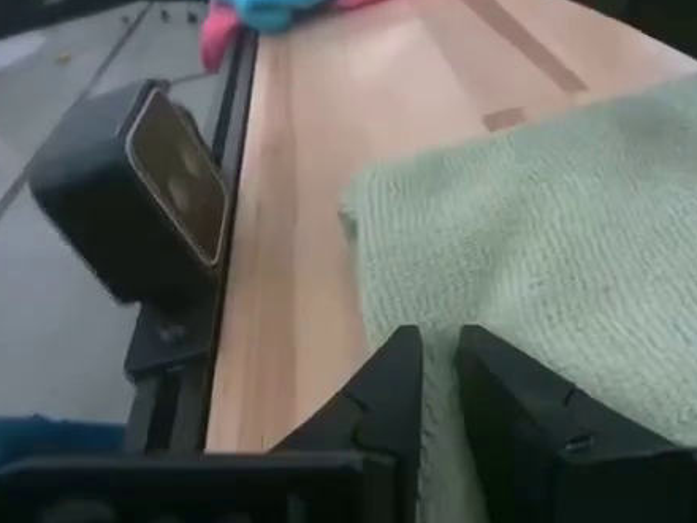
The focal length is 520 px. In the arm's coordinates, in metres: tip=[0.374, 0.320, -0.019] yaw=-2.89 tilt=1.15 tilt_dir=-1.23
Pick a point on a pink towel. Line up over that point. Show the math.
Pink towel: at (220, 22)
Where the gripper would land: (445, 359)
Gap right in the image ≈ -0.131 m
Gap up in the image ≈ 0.285 m
Image right, in the arm's axes = (cos(yaw), sin(yaw)) = (cos(-2.89), sin(-2.89)) = (-0.969, -0.249)
Image up, in the arm's axes = (-sin(yaw), cos(yaw)) = (0.249, -0.969)
Move = gap right · image right + gap up · image up = -0.131 · (-0.969, -0.249) + 0.285 · (0.249, -0.969) = (0.198, -0.244) m
Goal = tip + move = (0.374, 0.320) + (0.198, -0.244) = (0.572, 0.076) m
Length of the move = √(0.198² + (-0.244)²) = 0.314 m
Lined up before moving (within 0.02 m)? 0.314 ≥ 0.02, so no
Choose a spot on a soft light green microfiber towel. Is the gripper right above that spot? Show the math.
Soft light green microfiber towel: at (653, 233)
Where the gripper would land: (445, 359)
Gap right in the image ≈ 0.055 m
Gap up in the image ≈ 0.031 m
Image right, in the arm's axes = (cos(yaw), sin(yaw)) = (cos(-2.89), sin(-2.89)) = (-0.969, -0.249)
Image up, in the arm's axes = (-sin(yaw), cos(yaw)) = (0.249, -0.969)
Move = gap right · image right + gap up · image up = 0.055 · (-0.969, -0.249) + 0.031 · (0.249, -0.969) = (-0.046, -0.044) m
Goal = tip + move = (0.374, 0.320) + (-0.046, -0.044) = (0.328, 0.276) m
Length of the move = √((-0.046)² + (-0.044)²) = 0.064 m
Lined up (within 0.02 m)? 0.064 ≥ 0.02, so no
